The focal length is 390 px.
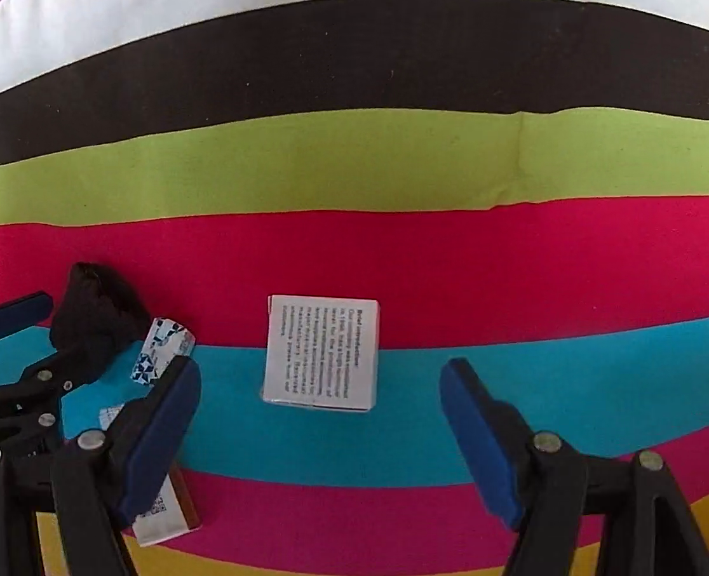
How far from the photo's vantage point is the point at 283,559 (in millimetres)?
136

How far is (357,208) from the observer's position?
6.30 inches

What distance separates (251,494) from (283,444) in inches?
1.09

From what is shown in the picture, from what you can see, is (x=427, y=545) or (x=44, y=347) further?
(x=44, y=347)

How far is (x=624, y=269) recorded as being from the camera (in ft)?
0.512

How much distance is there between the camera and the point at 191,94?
0.132m

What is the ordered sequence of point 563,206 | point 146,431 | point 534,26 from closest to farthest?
point 146,431 < point 534,26 < point 563,206

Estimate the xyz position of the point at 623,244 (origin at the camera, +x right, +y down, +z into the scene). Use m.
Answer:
(0.129, -0.018, 0.153)

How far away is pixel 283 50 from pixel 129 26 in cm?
6.8

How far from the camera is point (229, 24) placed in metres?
0.113

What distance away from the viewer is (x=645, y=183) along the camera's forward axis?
0.138m

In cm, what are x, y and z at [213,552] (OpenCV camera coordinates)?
(-5.9, 11.9, 13.6)

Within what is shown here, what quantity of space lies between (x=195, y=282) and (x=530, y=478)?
6.51 inches

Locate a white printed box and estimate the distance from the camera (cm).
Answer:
(322, 352), 13.9 cm

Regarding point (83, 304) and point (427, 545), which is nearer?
point (427, 545)

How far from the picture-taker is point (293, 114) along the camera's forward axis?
0.136 metres

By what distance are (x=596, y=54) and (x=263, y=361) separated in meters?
0.194

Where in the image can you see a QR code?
(159, 505)

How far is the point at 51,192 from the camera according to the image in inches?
6.50
